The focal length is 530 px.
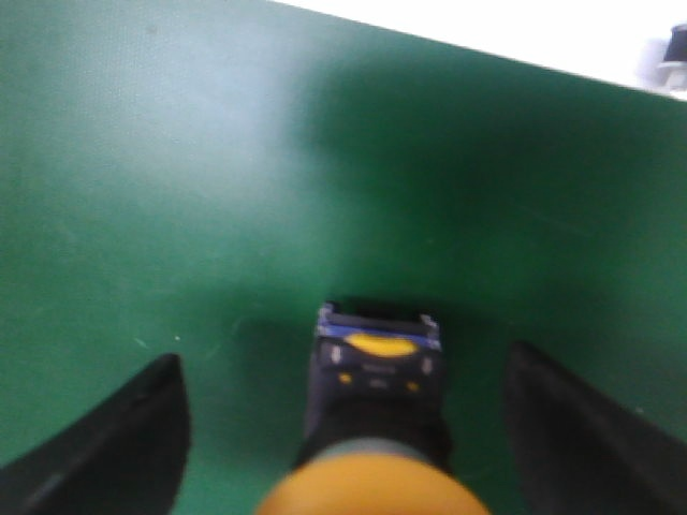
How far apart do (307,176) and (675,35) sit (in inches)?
4.99

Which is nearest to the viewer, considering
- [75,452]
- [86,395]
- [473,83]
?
[75,452]

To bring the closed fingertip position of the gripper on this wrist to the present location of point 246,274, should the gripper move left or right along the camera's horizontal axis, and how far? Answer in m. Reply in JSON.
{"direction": "left", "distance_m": 0.028}

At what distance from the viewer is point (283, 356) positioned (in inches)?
5.78

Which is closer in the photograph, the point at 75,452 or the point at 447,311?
the point at 75,452

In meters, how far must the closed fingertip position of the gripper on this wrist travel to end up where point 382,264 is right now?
0.04

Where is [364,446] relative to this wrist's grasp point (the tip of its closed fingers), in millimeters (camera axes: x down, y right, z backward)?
(3, 1, 24)

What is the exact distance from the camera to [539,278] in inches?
5.44

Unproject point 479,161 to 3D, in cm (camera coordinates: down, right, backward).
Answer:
(-2.1, 3.5, -13.2)

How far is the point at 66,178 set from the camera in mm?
138

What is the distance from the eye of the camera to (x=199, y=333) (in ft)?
0.48

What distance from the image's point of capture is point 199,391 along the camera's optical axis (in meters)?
0.15

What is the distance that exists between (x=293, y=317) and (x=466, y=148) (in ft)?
0.21

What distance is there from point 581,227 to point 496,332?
1.36 inches

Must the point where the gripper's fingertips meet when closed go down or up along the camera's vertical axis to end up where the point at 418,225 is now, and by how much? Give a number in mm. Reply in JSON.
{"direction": "up", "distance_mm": 37}

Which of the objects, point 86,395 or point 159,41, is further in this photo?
point 86,395

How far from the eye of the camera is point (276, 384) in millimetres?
149

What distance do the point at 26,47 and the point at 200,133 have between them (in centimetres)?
4.7

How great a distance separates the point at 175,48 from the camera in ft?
0.43

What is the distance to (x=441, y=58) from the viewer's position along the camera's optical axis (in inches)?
5.04

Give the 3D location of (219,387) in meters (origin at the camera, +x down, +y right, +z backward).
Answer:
(0.040, -0.034, -0.150)

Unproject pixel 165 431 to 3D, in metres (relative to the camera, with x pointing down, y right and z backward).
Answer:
(0.035, -0.033, -0.100)

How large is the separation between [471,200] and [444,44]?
1.51 inches

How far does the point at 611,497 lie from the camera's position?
2.92 inches

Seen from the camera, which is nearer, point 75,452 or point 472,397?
point 75,452

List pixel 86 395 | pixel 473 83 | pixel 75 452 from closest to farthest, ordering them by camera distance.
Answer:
pixel 75 452 → pixel 473 83 → pixel 86 395

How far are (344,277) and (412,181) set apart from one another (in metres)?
0.03
